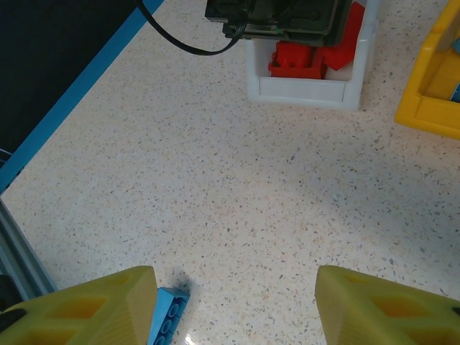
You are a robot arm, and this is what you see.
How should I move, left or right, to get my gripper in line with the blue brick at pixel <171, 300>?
left
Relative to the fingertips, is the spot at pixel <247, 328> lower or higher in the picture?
lower
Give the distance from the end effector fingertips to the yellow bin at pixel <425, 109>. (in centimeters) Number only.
23.8
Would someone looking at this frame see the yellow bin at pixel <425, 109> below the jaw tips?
no
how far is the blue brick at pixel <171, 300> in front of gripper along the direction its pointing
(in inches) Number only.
4.6
